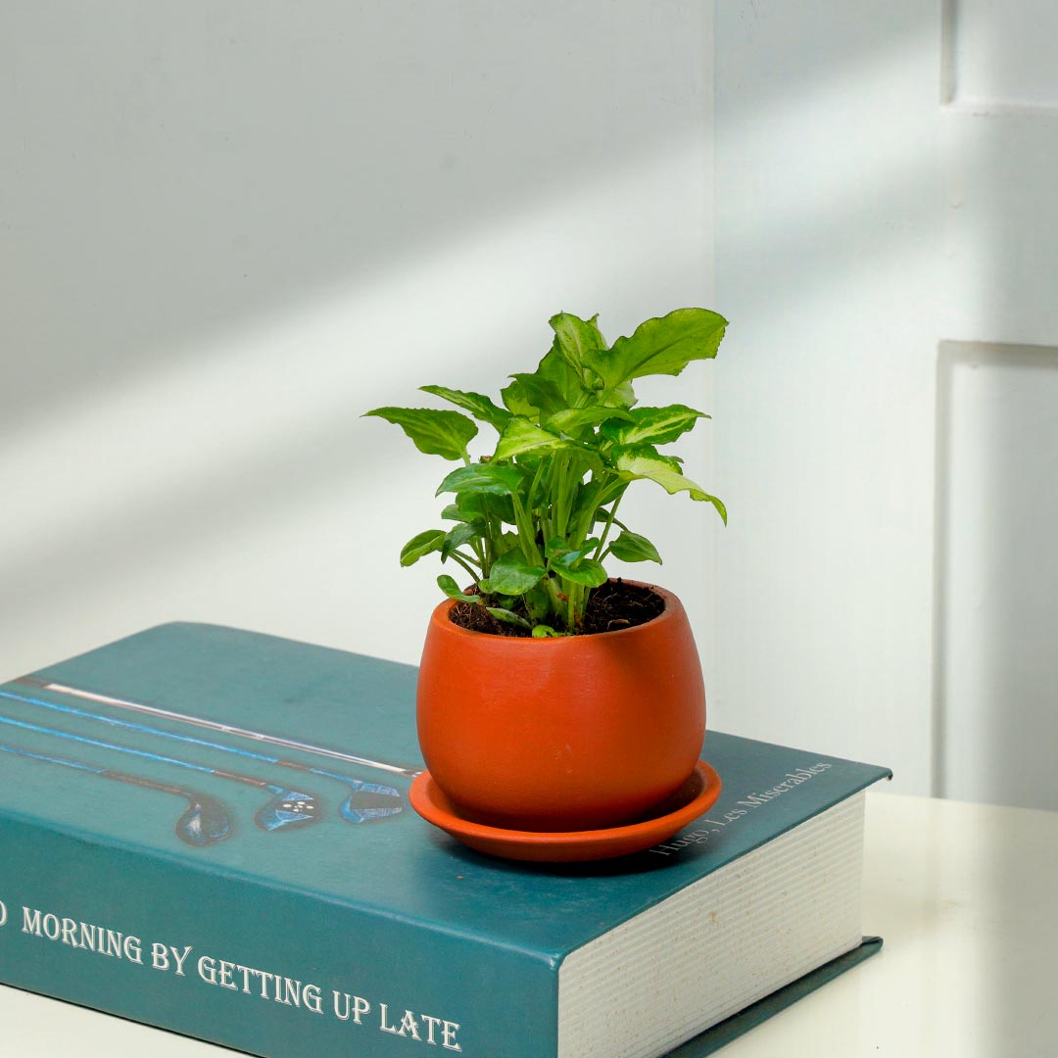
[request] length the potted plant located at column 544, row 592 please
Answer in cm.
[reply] 17.0
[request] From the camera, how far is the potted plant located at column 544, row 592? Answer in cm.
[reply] 84.5
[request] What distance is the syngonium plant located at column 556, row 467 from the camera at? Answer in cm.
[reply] 83.4
